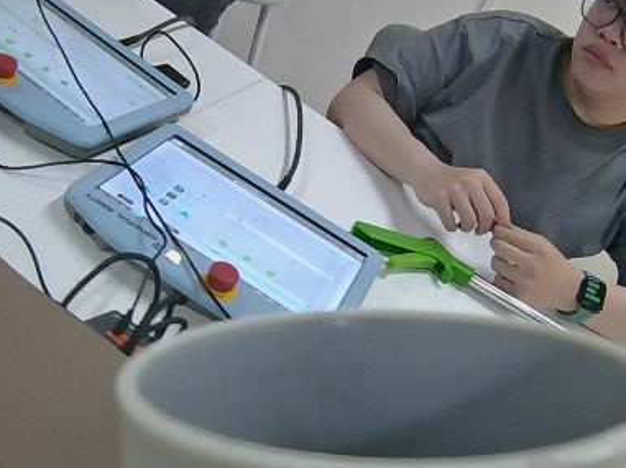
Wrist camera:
From where the picture was taken, the spot at pixel column 280, row 122 is about 1072 millimeters away.
The estimated depth of the spot at pixel column 455, row 427 from the camera is 149 millimeters.
Of the spot at pixel column 25, row 96 and the spot at pixel column 587, row 209, the more distant from the viewpoint is the spot at pixel column 587, row 209.
As for the spot at pixel column 391, row 340 and the spot at pixel column 579, row 437, the farther away is the spot at pixel column 391, row 340.
